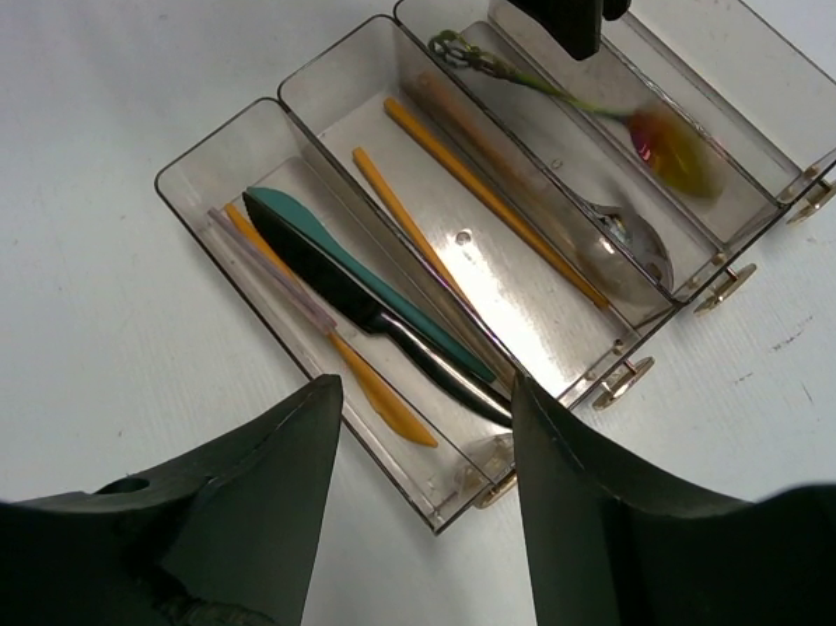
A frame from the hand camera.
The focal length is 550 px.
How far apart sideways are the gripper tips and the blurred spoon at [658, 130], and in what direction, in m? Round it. The lateral move that lines the hand up with the blurred spoon at [658, 130] is 0.13 m to the right.
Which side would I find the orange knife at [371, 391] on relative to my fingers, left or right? Aligning the TCP with the orange knife at [371, 391] requires a shift to the left.
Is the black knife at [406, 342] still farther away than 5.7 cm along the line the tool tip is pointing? yes
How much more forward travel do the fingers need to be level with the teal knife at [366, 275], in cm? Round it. The approach-axis offset between the TCP and the teal knife at [366, 275] is 15 cm.
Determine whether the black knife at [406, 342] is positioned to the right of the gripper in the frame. no
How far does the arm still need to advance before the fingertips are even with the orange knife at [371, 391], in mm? Measured along the approach axis, the fingertips are short of the orange knife at [371, 391] by 88 mm.
